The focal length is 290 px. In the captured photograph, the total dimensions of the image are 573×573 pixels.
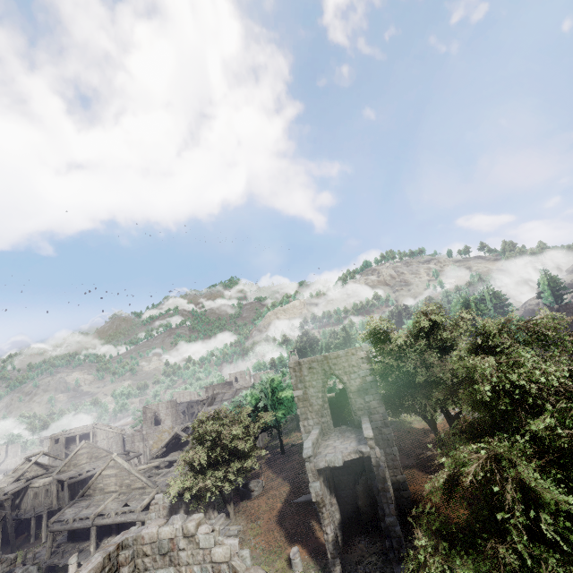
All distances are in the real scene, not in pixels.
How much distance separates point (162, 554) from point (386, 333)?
17803mm

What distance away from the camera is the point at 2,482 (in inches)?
1629

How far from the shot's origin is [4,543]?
34.0 meters

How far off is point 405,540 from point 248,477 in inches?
632

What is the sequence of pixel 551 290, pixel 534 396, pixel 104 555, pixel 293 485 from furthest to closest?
1. pixel 551 290
2. pixel 293 485
3. pixel 104 555
4. pixel 534 396

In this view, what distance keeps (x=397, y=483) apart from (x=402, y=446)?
8.38 metres

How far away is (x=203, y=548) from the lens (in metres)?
10.1

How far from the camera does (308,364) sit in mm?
21344

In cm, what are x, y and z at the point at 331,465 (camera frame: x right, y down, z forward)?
(230, 908, 1457)

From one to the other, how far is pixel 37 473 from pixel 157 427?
18.0m

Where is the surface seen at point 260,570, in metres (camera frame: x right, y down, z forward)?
(-0.89, 9.91, 9.99)

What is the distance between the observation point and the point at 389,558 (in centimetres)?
1482

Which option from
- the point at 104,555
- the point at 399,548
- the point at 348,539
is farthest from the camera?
the point at 348,539

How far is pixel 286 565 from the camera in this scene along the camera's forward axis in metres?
16.0

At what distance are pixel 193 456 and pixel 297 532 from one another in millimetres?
8173

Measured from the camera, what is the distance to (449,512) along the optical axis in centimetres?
1677

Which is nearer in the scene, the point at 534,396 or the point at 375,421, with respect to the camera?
the point at 534,396

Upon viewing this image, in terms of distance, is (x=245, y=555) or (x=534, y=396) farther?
(x=245, y=555)

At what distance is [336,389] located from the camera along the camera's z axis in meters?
40.5

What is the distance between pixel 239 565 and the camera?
9.95m

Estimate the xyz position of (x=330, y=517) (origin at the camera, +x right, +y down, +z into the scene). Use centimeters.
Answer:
(227, 1185, 1467)

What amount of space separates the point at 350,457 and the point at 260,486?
1301cm

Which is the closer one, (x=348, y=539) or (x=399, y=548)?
(x=399, y=548)
